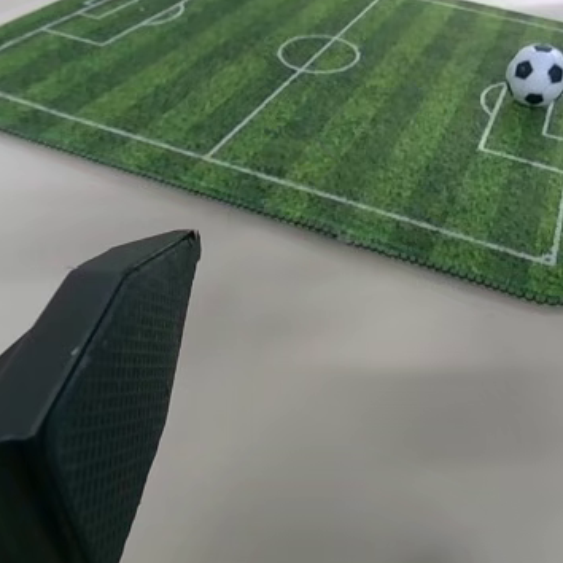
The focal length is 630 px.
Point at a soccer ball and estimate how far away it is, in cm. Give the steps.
Pixel: (541, 75)
Endpoints: (531, 105), (543, 45)
Size in the image = sqrt((543 - 531)^2 + (105 - 45)^2) = 61 px
Physical size: about 2.2 cm
Distance = focal length * physical size / size in the image = 630 * 2.2 / 61 = 22.7 cm
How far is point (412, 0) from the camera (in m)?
0.314
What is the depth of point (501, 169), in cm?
20.0
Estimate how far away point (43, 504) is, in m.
0.060
